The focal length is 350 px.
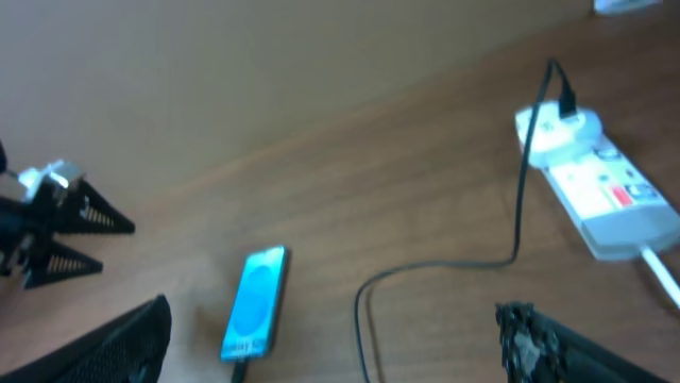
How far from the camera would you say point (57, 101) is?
664mm

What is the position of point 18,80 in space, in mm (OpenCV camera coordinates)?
(-591, -204, 635)

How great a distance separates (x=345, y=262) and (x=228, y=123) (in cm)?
42.2

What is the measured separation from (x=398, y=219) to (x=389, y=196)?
4.7cm

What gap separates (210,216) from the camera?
2.085ft

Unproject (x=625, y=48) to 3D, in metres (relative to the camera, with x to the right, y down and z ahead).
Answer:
(0.392, -0.193, 0.464)

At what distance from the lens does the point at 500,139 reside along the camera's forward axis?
44.9 centimetres

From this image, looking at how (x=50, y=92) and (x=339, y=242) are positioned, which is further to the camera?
(x=50, y=92)

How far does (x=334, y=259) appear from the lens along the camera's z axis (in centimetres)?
43.2

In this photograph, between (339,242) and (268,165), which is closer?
(339,242)

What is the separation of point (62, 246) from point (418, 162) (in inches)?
18.65

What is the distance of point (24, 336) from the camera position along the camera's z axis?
2.084ft

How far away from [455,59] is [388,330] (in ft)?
1.585

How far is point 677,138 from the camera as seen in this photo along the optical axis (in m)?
0.343

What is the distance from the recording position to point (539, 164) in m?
0.357

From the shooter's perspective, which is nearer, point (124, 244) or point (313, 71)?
point (313, 71)

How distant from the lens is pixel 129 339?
75 mm

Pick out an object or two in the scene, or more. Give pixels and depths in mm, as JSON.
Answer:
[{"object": "plain tan wall", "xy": [213, 64], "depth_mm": 613}]
